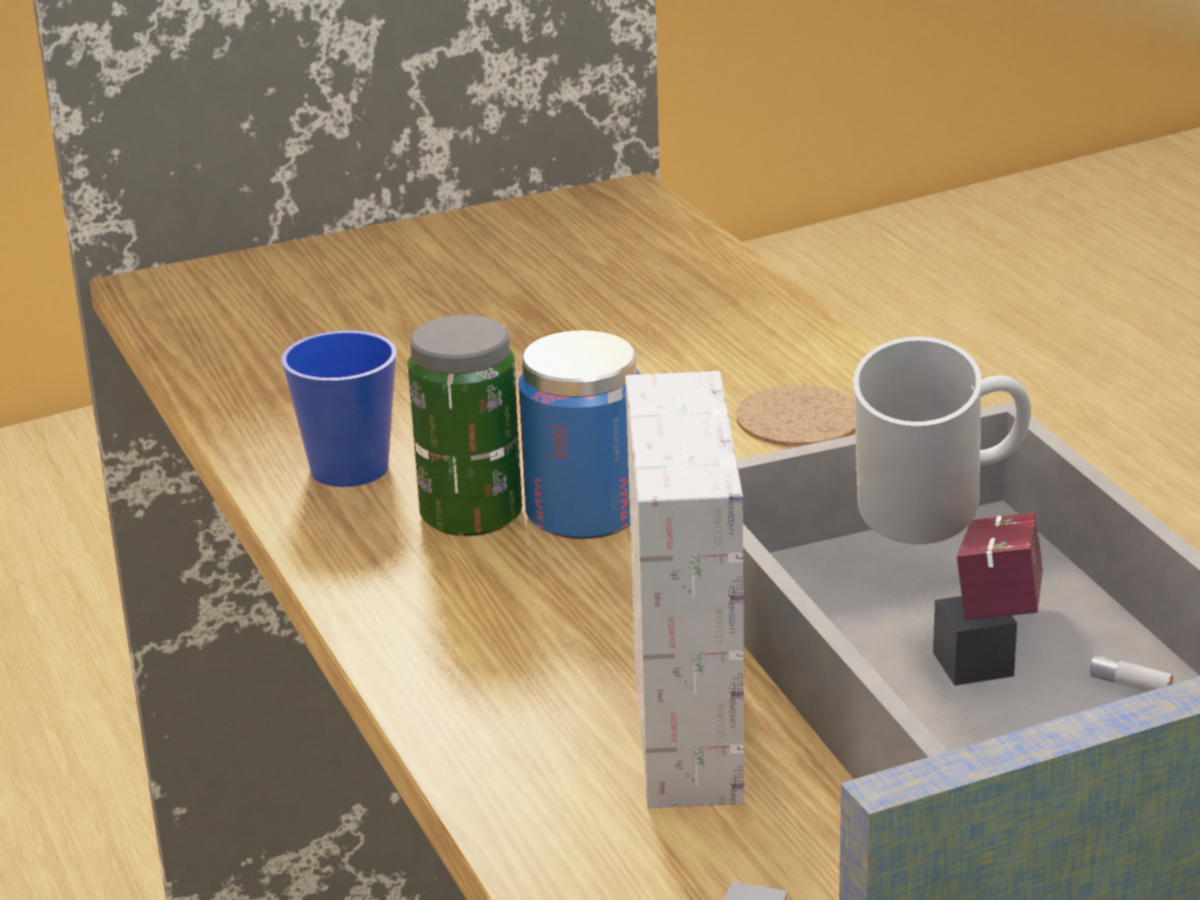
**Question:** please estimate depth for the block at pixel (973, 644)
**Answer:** 1.50 metres

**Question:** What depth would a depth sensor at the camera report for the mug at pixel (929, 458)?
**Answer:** 1.51 metres

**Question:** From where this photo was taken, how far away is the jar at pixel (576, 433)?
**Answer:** 1.65 metres

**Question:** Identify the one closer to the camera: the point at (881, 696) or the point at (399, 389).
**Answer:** The point at (881, 696)

